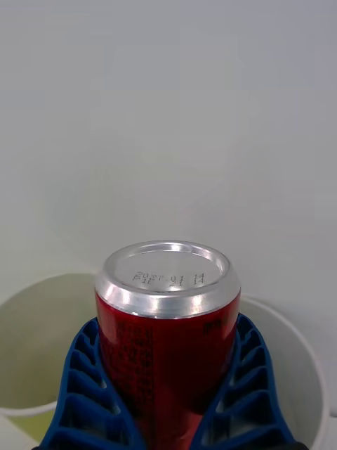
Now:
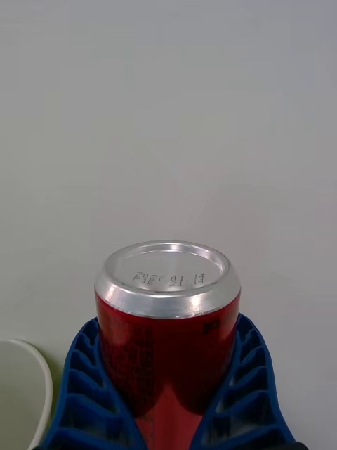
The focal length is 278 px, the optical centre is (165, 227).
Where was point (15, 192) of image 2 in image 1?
[94, 160]
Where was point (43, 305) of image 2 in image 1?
[118, 247]
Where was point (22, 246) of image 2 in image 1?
[101, 202]
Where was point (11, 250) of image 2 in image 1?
[92, 206]
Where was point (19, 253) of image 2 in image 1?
[98, 208]
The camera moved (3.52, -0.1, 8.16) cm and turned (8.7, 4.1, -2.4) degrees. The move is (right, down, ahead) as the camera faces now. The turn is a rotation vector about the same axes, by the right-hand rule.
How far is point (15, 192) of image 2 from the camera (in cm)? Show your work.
In image 1: (94, 160)
Lens distortion: small
Corrected for the turn = (94, 160) rotated by (-8.7, -4.1, 2.4) degrees = (76, 199)
Disparity in x = 76 − 15 = 61 px
Pixels from centre = 76 − 165 = -89 px
Depth = (focal length × move right − pixels from centre × move ahead) ÷ disparity = (278 × 3.52 − (-89) × 8.16) ÷ 61 = (978.56 − (-726.24)) ÷ 61 = 1704.8 ÷ 61 = 27.9 cm
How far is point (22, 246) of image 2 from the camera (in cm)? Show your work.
In image 1: (101, 202)
Lens distortion: small
Corrected for the turn = (101, 202) rotated by (-8.7, -4.1, 2.4) degrees = (80, 241)
Disparity in x = 80 − 22 = 58 px
Pixels from centre = 80 − 165 = -85 px
Depth = (focal length × move right − pixels from centre × move ahead) ÷ disparity = (278 × 3.52 − (-85) × 8.16) ÷ 58 = (978.56 − (-693.6)) ÷ 58 = 1672.16 ÷ 58 = 28.8 cm
